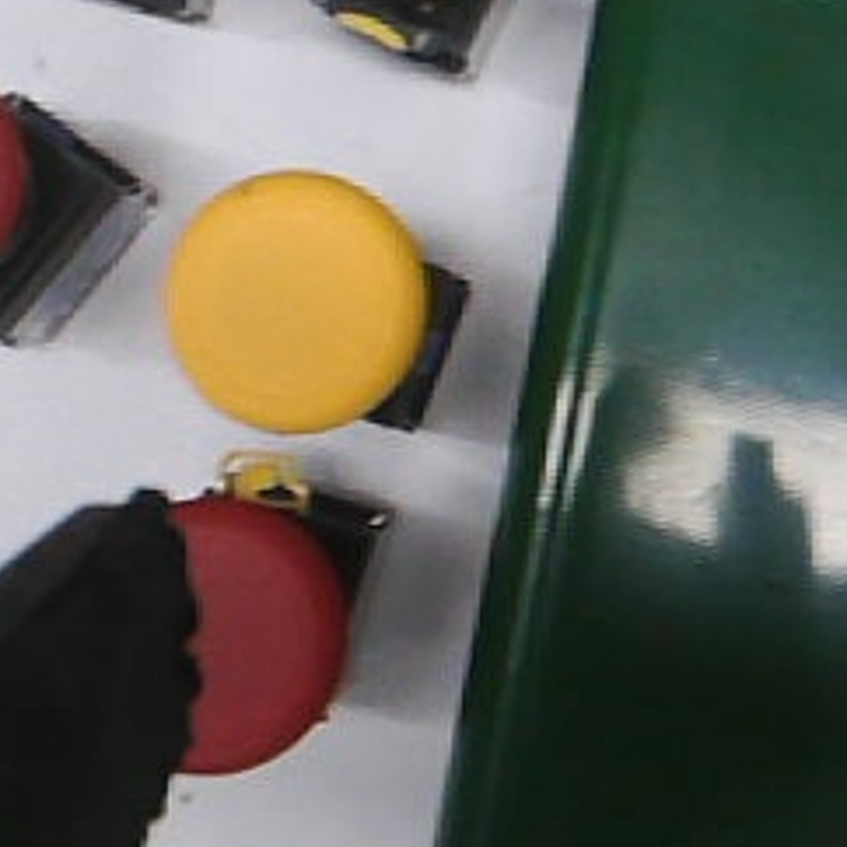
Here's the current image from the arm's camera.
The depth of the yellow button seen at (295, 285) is 24.7 centimeters.
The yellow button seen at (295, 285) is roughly 3.7 centimeters across.
